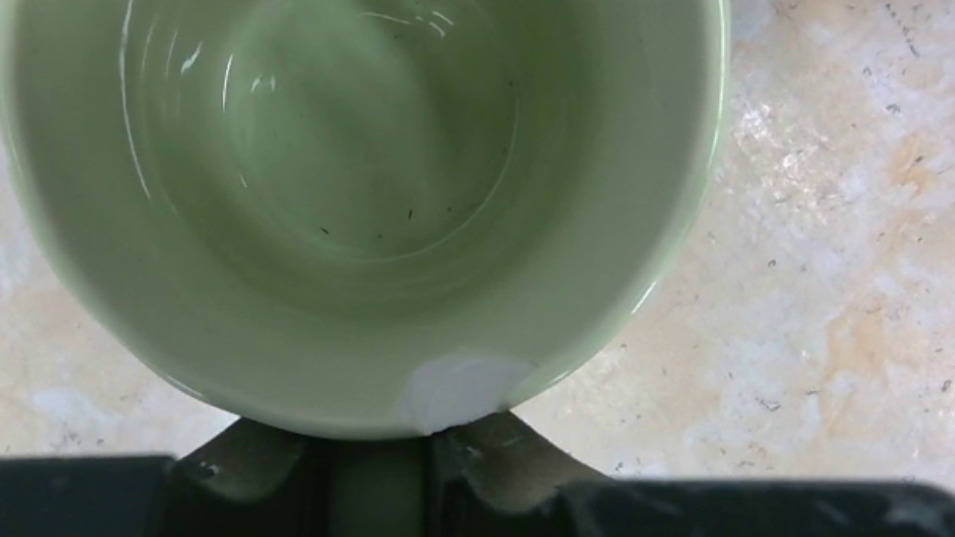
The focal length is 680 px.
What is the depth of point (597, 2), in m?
0.102
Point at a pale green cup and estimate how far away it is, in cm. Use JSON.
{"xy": [358, 82], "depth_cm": 16.2}
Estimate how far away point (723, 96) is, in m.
0.080
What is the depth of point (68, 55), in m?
0.093
